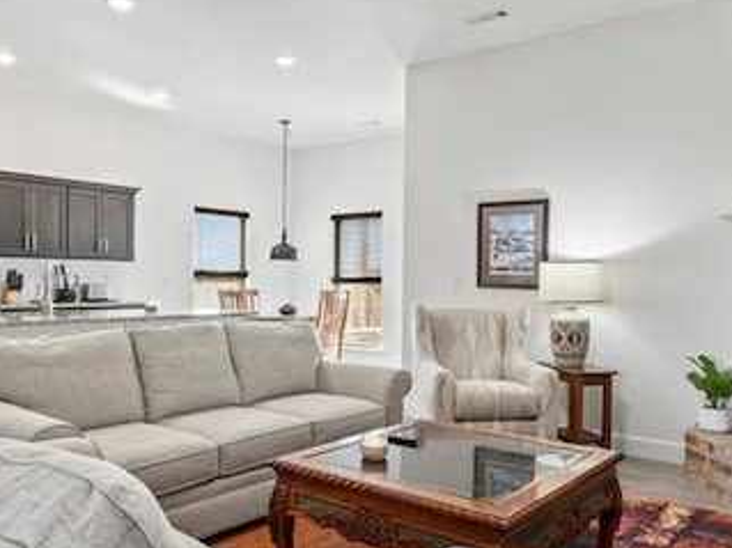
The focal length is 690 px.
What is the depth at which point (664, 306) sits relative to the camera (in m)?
4.39

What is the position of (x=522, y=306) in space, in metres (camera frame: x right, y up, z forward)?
(1.17, -0.24, 5.11)

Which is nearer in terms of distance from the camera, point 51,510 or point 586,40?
point 51,510

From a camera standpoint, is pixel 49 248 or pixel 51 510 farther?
pixel 49 248

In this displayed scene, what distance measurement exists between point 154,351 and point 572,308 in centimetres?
284

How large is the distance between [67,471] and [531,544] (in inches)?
63.6

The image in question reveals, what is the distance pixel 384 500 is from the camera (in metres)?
2.22

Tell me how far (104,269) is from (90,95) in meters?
1.80

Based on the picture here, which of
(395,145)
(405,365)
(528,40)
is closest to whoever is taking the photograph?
(528,40)

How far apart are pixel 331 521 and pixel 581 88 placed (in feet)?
11.9

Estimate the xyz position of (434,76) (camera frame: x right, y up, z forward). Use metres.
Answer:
(0.57, 1.60, 5.62)

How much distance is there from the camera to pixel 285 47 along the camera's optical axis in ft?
17.5

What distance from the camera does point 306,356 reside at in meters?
4.04

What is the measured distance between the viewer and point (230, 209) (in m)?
8.74

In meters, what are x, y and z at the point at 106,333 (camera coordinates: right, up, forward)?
(-1.24, -0.29, 3.33)

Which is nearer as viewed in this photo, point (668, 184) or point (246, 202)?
point (668, 184)

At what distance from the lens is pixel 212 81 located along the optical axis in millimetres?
6286

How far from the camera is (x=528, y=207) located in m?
5.05

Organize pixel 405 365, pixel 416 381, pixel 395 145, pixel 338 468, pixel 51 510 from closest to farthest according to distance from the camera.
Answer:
pixel 51 510
pixel 338 468
pixel 416 381
pixel 405 365
pixel 395 145

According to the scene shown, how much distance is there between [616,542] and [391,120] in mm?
5556

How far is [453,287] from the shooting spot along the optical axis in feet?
18.1

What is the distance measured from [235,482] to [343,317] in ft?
17.8

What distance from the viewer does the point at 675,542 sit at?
2943 millimetres
